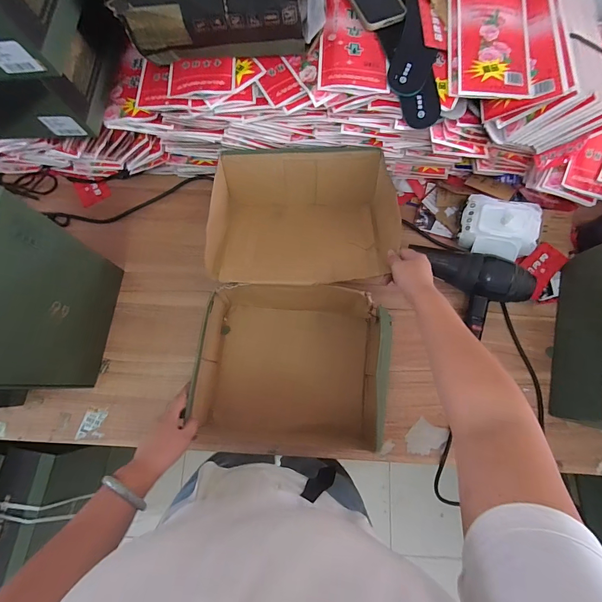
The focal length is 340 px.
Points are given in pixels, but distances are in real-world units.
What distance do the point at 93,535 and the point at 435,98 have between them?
0.767 m

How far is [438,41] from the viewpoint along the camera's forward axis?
0.567m

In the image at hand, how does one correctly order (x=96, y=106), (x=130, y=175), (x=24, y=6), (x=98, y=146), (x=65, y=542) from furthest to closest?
1. (x=130, y=175)
2. (x=98, y=146)
3. (x=96, y=106)
4. (x=24, y=6)
5. (x=65, y=542)

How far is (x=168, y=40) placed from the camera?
0.545 m

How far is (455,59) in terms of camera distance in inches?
21.95

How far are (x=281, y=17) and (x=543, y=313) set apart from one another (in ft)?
2.350

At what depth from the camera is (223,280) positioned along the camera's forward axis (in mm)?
601

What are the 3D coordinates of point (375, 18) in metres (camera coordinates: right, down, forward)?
(0.130, -0.494, 0.587)

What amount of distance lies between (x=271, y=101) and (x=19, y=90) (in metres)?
0.418

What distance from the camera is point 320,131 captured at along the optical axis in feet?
2.115

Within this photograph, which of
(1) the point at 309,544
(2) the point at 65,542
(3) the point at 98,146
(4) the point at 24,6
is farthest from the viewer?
(3) the point at 98,146

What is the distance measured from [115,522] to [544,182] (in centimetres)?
88.6

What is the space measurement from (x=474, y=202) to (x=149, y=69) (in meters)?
0.685

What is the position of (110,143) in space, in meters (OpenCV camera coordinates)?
(-0.402, -0.331, 0.707)

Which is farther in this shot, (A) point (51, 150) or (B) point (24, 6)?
(A) point (51, 150)

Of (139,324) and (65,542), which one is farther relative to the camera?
(139,324)

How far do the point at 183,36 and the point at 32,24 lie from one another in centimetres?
20.0

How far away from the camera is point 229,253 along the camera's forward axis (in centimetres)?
63.9

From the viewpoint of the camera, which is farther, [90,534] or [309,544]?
[90,534]

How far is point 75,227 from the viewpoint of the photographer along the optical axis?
76.8 centimetres

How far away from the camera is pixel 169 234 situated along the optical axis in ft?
2.510

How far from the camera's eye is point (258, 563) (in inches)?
9.19

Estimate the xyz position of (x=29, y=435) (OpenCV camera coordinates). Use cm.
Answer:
(-53.5, 26.6, 66.1)
